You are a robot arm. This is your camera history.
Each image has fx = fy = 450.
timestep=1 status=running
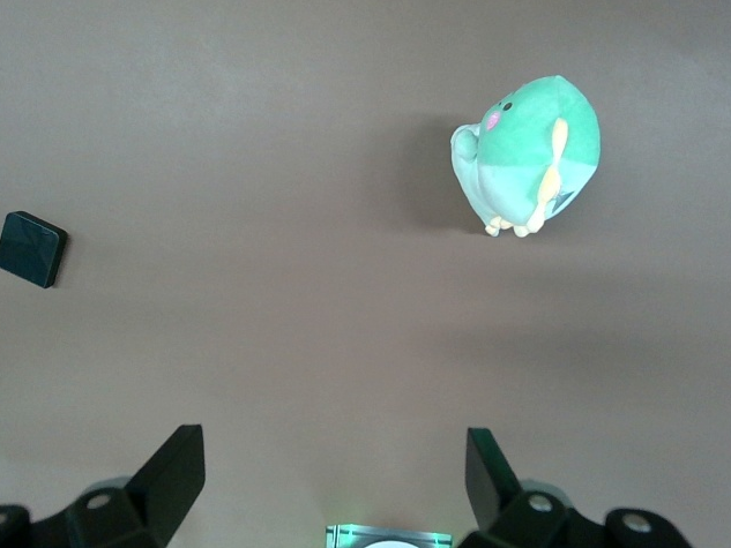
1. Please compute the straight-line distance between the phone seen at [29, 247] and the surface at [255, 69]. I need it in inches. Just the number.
14.9
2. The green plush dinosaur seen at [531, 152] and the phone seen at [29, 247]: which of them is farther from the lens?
phone
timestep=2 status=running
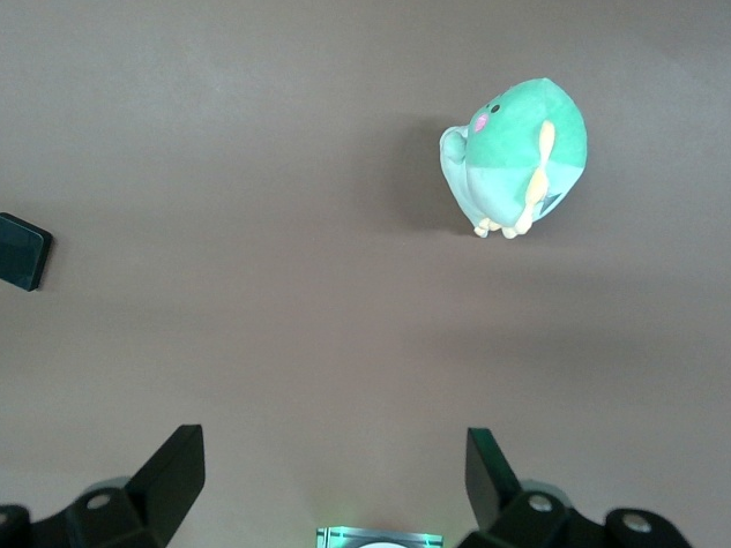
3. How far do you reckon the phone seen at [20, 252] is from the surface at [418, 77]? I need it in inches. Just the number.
21.7
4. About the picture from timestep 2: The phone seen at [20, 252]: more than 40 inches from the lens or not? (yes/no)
no
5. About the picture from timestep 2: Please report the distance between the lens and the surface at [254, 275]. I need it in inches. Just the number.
23.1
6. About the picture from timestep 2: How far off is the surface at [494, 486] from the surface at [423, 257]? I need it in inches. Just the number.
18.4
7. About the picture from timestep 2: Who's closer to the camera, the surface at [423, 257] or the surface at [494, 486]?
surface at [494, 486]
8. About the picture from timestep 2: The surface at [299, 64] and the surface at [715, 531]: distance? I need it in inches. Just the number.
34.2
